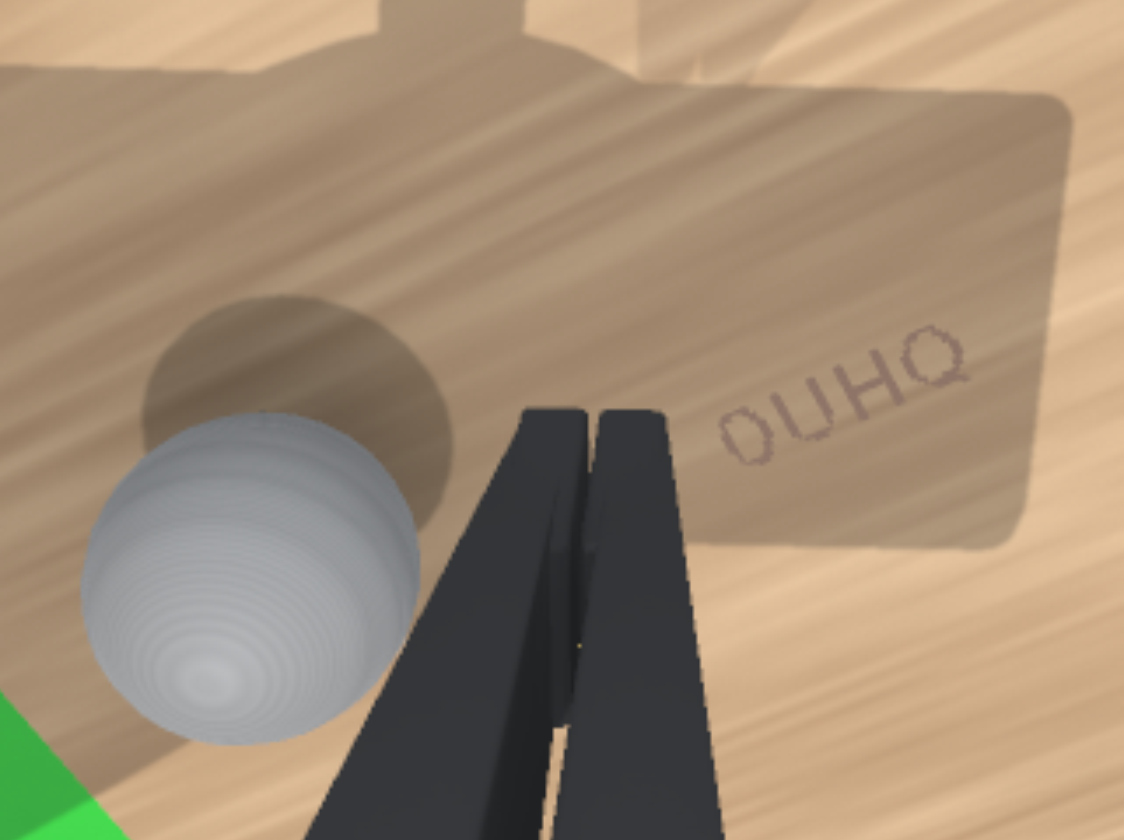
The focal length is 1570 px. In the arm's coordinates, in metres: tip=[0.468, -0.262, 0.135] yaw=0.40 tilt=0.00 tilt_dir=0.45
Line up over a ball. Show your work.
Ball: at (250, 579)
Where the gripper would land: (630, 210)
Error right in the picture ~ -0.043 m
Error up in the picture ~ -0.033 m
Picture right, in the arm's axes = (cos(yaw), sin(yaw)) = (cos(0.40), sin(0.40)) = (0.921, 0.389)
Picture up, in the arm's axes = (-sin(yaw), cos(yaw)) = (-0.389, 0.921)
Move = error right * picture right + error up * picture up = -0.043 * (0.921, 0.389) + (-0.033) * (-0.389, 0.921) = (-0.027, -0.047) m
Target = tip + move = (0.468, -0.262) + (-0.027, -0.047) = (0.441, -0.309) m
Distance to move = sqrt((-0.027)**2 + (-0.047)**2) = 0.054 m
Lined up to begin with (within 0.02 m)? 0.054 >= 0.02, so no
